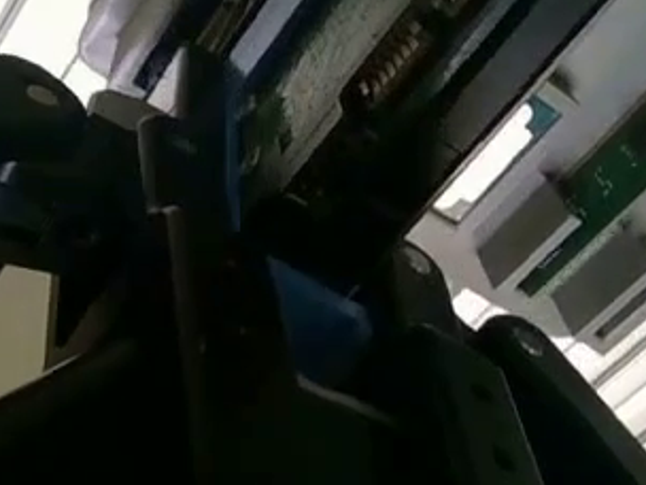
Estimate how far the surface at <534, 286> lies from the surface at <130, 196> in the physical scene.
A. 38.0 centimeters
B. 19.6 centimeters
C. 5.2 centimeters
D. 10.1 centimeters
B.
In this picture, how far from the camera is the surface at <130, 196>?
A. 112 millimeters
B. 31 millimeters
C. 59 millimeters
A.
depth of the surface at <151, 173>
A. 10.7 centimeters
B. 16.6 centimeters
A.
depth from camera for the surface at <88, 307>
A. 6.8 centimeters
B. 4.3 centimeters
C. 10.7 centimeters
C.
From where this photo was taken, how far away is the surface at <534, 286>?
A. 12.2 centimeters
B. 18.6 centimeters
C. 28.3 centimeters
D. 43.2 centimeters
C.
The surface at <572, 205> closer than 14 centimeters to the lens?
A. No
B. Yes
A.
